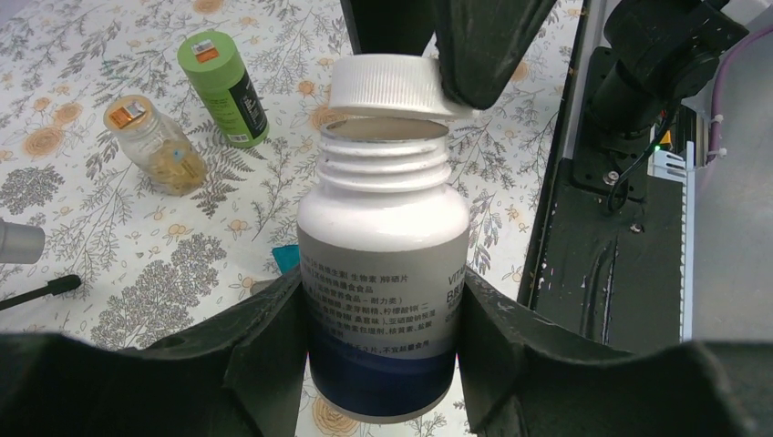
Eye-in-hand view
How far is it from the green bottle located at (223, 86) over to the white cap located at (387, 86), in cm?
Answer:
Straight line: 30.8 cm.
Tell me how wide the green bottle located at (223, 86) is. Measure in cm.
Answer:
I'd say 4.7 cm.
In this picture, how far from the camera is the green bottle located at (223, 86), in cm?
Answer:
I'd estimate 34.1 cm.
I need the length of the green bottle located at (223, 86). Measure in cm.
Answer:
Around 11.2 cm long.
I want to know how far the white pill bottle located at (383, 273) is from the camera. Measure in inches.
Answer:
3.7 in from the camera.
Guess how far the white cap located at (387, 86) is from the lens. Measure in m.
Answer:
Around 0.084 m.
